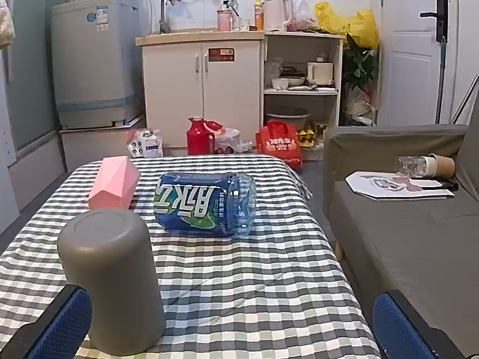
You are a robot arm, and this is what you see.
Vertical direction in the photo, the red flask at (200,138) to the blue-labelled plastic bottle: down.
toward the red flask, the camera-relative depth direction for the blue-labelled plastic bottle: farther
